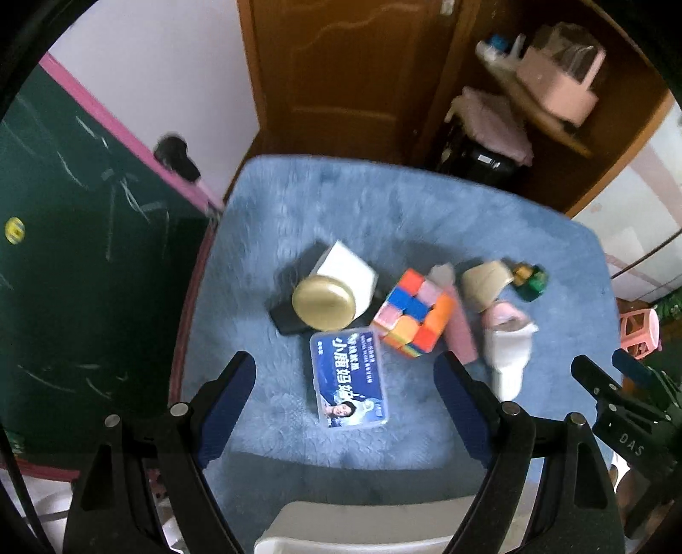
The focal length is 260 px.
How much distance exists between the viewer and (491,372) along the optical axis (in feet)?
0.79

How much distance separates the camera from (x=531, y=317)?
26.3 cm

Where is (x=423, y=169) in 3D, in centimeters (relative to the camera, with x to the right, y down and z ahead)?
(41.5, -58.3, 118.8)

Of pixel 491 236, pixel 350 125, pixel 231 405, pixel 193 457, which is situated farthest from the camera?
pixel 350 125

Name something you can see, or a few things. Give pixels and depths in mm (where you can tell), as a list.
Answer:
- white plastic tray [342,528]
- blue plush cloth [384,222]: 295 mm
- cube [412,315]: 207 mm
- blue-labelled clear plastic box [348,379]

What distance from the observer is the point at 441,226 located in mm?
298

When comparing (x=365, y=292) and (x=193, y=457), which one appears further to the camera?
(x=365, y=292)

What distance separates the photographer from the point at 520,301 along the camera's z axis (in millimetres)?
269

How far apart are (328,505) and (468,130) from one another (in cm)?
101.8

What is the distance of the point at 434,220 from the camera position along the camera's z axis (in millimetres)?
300

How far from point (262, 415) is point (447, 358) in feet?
0.63

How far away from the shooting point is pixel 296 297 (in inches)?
8.15

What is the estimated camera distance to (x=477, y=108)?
70.4cm

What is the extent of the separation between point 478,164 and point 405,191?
2.228 feet

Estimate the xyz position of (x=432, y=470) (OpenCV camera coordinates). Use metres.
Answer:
(0.091, 0.186, 0.204)

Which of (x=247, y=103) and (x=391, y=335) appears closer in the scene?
(x=391, y=335)

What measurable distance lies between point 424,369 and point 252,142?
4.280ft

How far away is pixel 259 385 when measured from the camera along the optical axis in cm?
22.9
